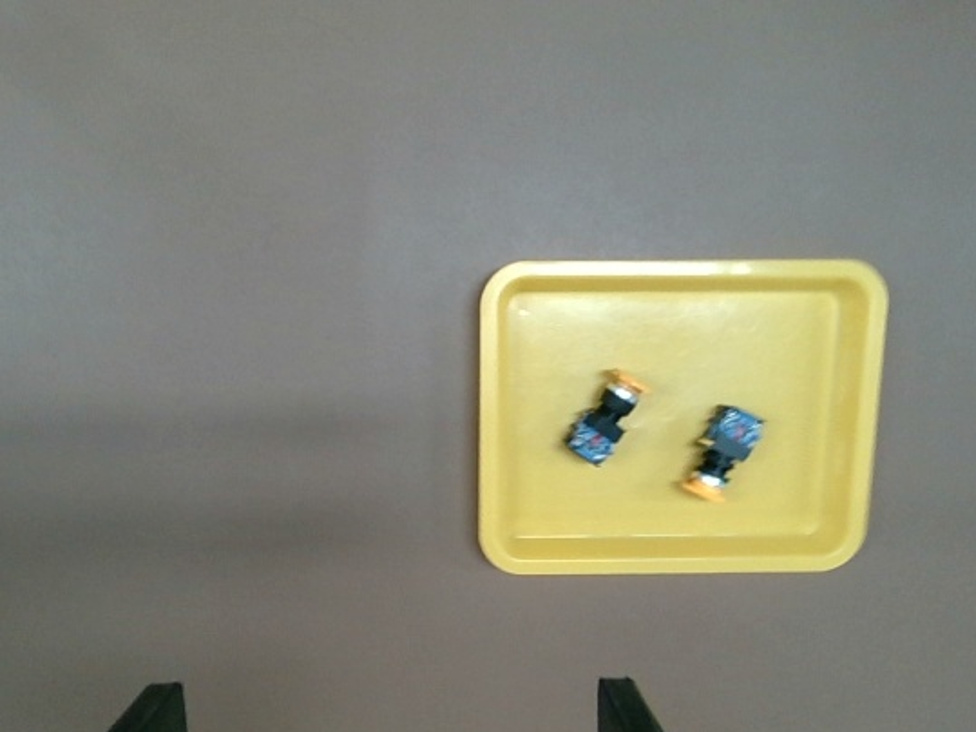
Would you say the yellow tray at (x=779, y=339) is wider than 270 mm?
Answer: yes
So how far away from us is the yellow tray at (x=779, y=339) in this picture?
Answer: 60.1 cm
